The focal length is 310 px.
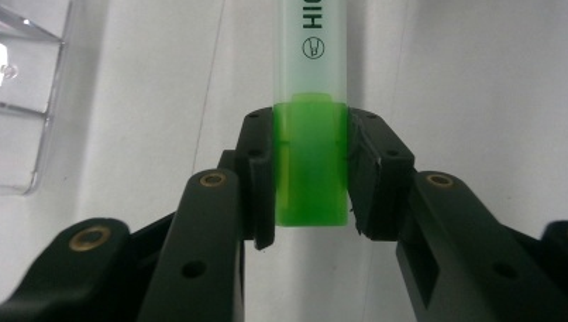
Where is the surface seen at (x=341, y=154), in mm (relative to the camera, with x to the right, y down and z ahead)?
(17, -2, 91)

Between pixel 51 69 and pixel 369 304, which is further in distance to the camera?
pixel 51 69

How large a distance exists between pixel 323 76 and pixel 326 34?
0.01m

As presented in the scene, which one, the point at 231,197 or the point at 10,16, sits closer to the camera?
the point at 231,197

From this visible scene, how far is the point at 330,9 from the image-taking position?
0.297 ft

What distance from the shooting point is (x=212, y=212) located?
0.07m

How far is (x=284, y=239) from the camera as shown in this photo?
0.15m

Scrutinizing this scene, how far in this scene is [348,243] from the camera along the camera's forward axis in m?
0.14

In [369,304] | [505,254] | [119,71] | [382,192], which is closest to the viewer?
[505,254]

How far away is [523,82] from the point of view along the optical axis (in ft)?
0.45

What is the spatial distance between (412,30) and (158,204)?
0.496ft

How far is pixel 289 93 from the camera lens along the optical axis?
0.09 m

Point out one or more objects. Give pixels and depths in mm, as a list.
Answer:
- green highlighter (310, 100): 89 mm

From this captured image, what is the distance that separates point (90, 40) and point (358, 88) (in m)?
0.15

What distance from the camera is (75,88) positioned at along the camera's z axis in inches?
6.55

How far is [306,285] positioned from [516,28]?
15.5 cm

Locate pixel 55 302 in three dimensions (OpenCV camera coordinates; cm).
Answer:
(-3.5, 2.2, 4.7)

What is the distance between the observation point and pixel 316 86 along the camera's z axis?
0.09 m
